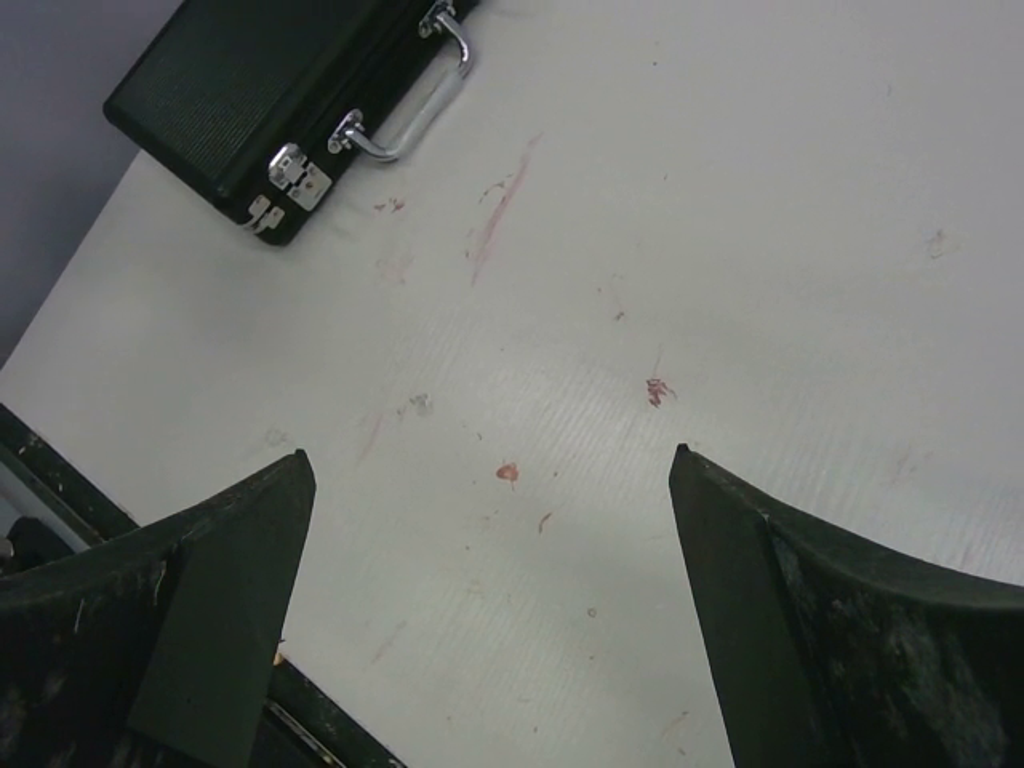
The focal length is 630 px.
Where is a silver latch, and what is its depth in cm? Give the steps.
Pixel: (293, 172)
Edge pixels: (276, 155), (319, 198)
Span in pixels = √((319 - 276)² + (198 - 155)²) = 61 px
Real span ≈ 4.1 cm
Depth = focal length · real span / span in pixels = 630 · 4.1 / 61 = 42.3 cm
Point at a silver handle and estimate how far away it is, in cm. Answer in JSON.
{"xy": [349, 135], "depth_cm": 43.3}
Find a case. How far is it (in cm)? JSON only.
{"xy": [253, 96], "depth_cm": 42.9}
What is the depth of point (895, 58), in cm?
33.8
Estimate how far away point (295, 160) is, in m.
0.420
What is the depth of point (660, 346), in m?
0.339
